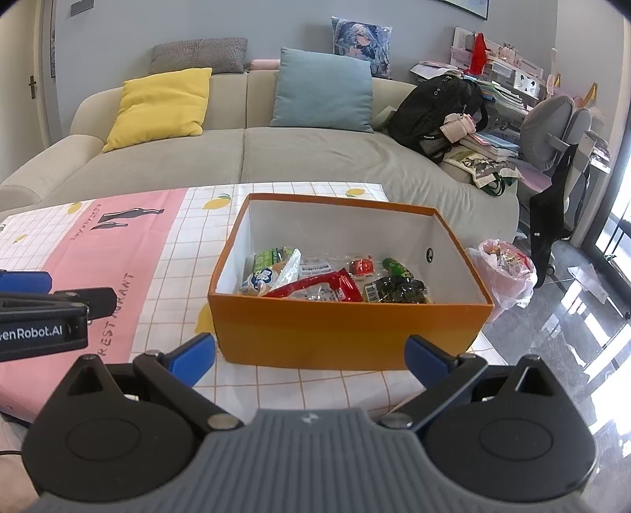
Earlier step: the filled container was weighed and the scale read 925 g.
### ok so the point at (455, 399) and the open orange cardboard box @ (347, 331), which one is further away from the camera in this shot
The open orange cardboard box @ (347, 331).

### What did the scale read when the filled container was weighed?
925 g

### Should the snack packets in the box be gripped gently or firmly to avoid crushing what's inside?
Gently

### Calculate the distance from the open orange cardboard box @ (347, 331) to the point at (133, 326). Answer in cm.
Roughly 29.2 cm.

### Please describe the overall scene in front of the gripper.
An open box holding several packaged items sits on a table covered with a pink and white checked cloth. Behind it is a beige sofa with cushions and a black bag, and to the right there is a cluttered desk, a chair and a shiny tiled floor. Parts of the robot gripper are visible at the bottom and left.

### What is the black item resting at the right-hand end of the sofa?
A backpack

